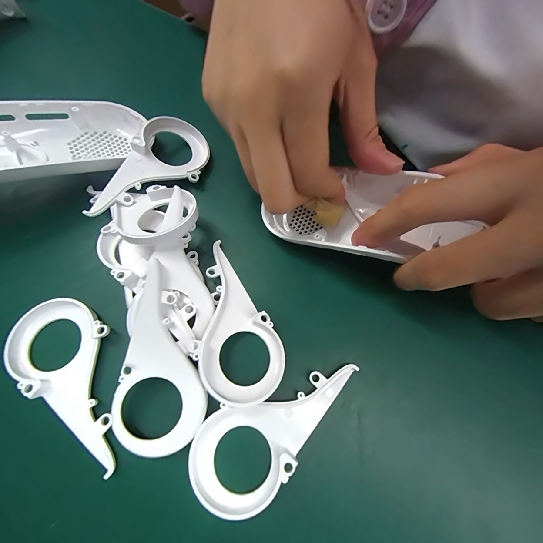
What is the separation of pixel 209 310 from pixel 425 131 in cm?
17.9

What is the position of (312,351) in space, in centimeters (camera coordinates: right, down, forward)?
(2.5, 4.8, 15.4)

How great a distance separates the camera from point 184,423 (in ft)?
0.414

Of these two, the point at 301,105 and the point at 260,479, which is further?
the point at 260,479

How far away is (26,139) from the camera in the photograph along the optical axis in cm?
16.5

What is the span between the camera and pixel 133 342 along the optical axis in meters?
0.129

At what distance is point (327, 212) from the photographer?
149 millimetres

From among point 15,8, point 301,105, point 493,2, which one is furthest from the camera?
point 15,8

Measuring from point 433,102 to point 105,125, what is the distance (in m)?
0.221

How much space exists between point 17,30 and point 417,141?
1.222ft

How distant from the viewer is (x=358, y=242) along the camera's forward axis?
14.3 cm

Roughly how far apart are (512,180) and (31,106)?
0.253 m

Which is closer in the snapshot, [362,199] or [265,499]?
[265,499]

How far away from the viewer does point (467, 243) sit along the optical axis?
0.321 ft

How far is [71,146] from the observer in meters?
0.178

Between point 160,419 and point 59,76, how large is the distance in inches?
14.96

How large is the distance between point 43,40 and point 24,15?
0.061ft

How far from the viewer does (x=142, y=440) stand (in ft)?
0.402

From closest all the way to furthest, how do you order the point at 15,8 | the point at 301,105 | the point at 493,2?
the point at 301,105, the point at 493,2, the point at 15,8

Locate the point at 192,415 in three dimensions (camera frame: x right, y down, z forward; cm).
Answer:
(-3.9, 7.1, 12.7)

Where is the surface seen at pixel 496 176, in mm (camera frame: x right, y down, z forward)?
(76, -32, 87)

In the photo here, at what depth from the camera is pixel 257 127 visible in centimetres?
11.0

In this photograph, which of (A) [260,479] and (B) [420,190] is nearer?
(B) [420,190]
